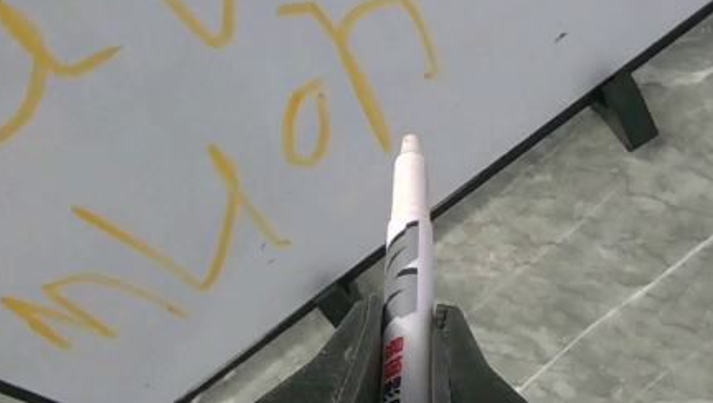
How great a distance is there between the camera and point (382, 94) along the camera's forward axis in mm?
271

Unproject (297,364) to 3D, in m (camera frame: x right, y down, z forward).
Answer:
(-0.027, 0.077, 0.342)

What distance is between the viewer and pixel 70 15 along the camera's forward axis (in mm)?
220

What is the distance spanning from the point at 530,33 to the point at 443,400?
21.2 cm

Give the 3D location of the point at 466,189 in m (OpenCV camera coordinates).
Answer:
(0.049, -0.005, 0.316)

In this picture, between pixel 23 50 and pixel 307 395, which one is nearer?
pixel 307 395

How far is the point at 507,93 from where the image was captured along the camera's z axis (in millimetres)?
287

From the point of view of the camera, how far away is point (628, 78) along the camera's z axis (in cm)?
29.8

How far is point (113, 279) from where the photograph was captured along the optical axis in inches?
11.22

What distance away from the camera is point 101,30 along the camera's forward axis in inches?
8.88

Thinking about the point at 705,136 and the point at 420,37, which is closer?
the point at 420,37

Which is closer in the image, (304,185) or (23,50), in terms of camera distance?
(23,50)

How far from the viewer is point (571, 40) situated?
0.281m

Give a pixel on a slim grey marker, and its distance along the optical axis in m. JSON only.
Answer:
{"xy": [405, 250], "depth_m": 0.149}

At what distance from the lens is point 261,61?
0.814 feet

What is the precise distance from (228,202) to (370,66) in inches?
2.93

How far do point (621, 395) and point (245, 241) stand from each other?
0.172 m

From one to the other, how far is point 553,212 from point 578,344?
6.0cm
